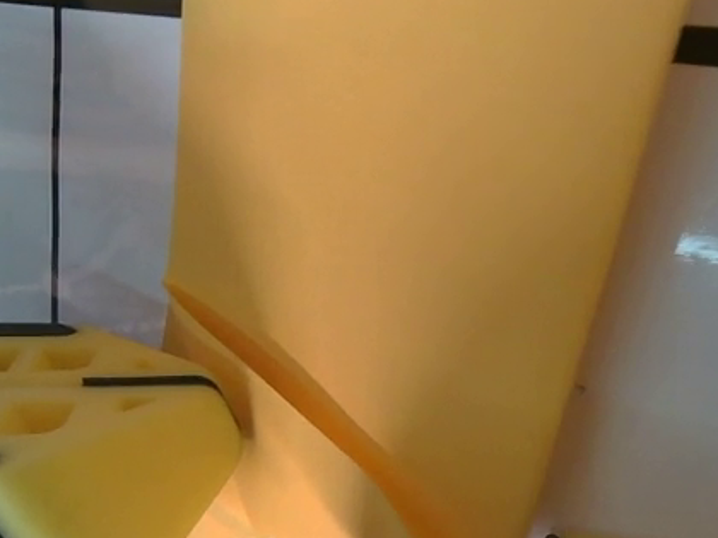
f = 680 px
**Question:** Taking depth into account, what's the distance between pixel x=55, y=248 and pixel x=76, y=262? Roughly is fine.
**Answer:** 1 centimeter

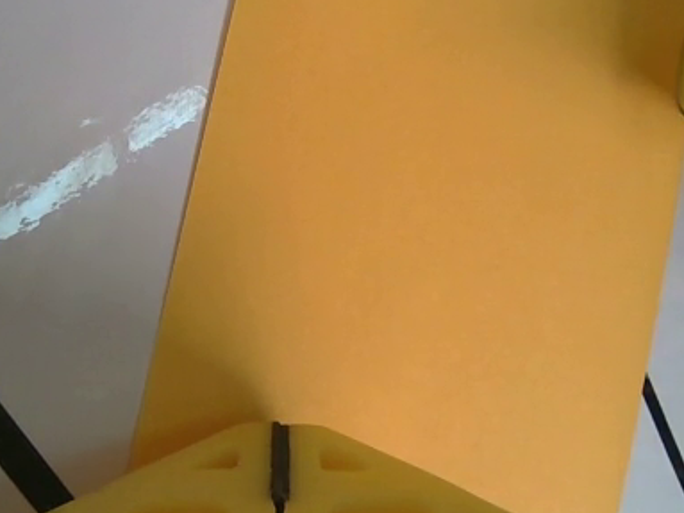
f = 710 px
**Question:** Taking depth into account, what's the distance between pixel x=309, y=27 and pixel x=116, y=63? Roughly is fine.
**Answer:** 3 centimeters

